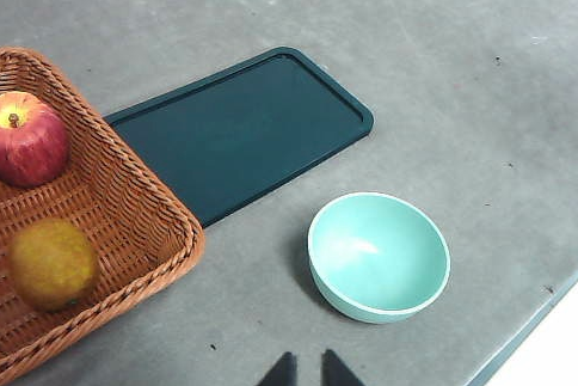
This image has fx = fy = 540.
### I need to know which of the plate and the red apple is farther from the camera. Answer in a sentence.
That's the plate.

### Depth-wise, the wicker basket or the bowl: which comes first? Answer in a sentence.
That's the wicker basket.

### Can I get the width of the bowl, in millimetres? Tell me briefly.
Best guess: 124 mm.

### How far is the yellowish fruit from me, looking through this camera, in millimetres? Answer in a sentence.
I'd say 388 mm.

